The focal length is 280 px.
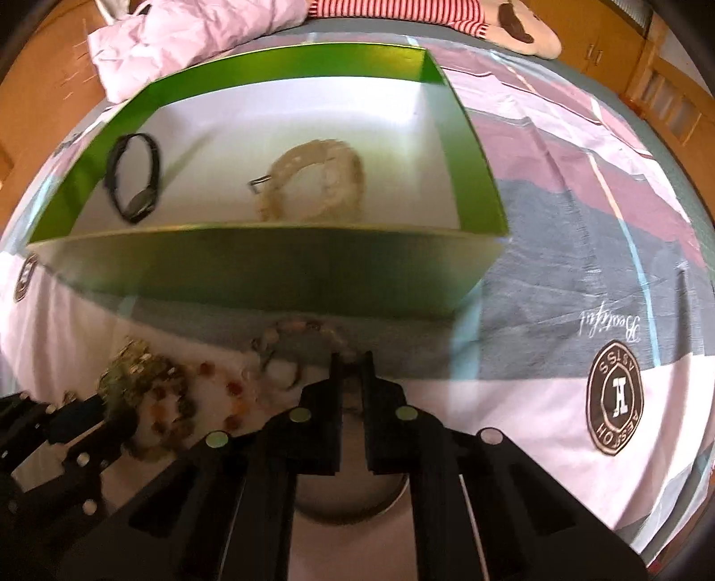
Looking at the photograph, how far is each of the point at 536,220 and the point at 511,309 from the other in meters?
0.083

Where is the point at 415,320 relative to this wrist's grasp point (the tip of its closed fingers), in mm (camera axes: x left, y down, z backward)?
(-31, -22, -9)

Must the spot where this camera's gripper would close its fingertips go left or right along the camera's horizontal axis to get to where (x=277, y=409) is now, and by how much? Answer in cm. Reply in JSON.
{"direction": "left", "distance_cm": 3.7}

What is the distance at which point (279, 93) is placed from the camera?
20.0 centimetres

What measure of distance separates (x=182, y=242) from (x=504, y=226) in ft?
0.352

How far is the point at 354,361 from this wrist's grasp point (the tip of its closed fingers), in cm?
0.4

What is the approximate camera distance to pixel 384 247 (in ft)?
0.269

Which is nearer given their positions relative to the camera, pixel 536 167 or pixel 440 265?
pixel 440 265

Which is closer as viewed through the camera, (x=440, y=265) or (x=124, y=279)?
(x=440, y=265)

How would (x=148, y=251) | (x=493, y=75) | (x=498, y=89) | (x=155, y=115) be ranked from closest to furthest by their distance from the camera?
(x=148, y=251), (x=155, y=115), (x=498, y=89), (x=493, y=75)

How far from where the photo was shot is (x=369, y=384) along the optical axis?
96 mm

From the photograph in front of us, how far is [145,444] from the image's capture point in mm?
105

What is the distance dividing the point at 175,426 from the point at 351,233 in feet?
0.437

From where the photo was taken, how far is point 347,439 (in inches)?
4.50

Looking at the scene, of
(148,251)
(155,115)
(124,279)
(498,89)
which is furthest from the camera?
(498,89)

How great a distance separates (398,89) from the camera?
194 mm

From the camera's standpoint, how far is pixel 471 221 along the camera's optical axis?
0.103m

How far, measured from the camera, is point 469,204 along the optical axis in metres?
0.104

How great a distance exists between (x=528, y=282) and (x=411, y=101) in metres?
0.185

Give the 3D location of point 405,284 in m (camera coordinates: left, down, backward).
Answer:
(-0.020, -0.003, -0.104)

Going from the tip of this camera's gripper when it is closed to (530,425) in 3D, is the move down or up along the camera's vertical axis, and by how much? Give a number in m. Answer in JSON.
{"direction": "down", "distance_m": 0.035}

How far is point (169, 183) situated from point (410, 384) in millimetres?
241

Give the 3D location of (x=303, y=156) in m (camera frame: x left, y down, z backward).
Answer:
(0.032, -0.086, -0.158)

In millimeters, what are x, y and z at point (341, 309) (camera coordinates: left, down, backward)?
(6, 8, -131)

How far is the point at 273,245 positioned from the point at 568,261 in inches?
7.66

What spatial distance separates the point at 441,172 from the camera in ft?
0.485

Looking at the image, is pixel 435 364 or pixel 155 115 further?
pixel 155 115
